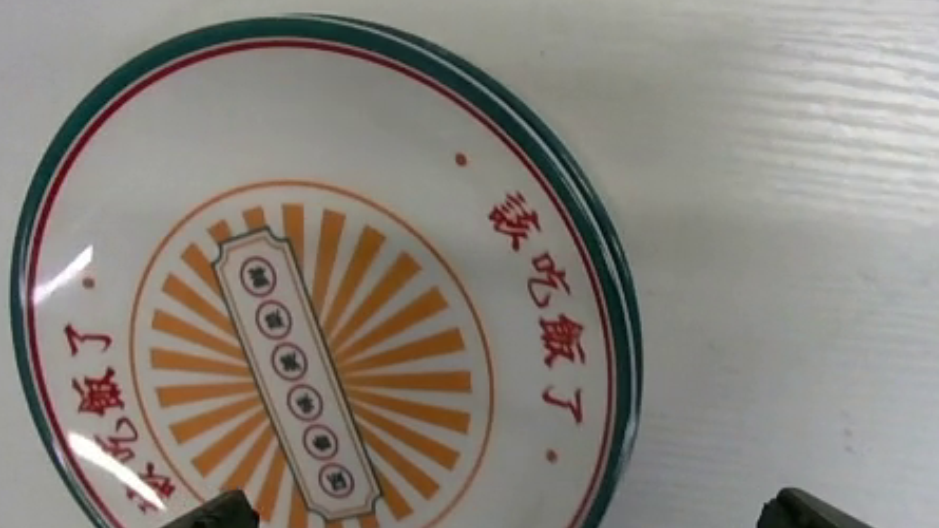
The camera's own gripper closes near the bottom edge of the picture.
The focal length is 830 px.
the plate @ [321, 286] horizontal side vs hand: Left
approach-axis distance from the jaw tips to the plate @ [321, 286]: 8.8 centimetres
